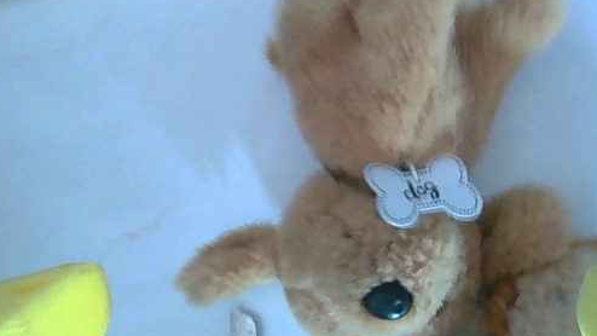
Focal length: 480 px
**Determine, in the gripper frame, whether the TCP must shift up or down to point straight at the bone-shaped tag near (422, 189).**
down

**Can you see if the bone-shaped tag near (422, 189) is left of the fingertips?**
no

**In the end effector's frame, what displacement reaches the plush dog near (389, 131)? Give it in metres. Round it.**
0.02 metres to the right, 0.04 metres down, 0.14 metres forward

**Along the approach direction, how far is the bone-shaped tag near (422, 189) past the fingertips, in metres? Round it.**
0.12 metres

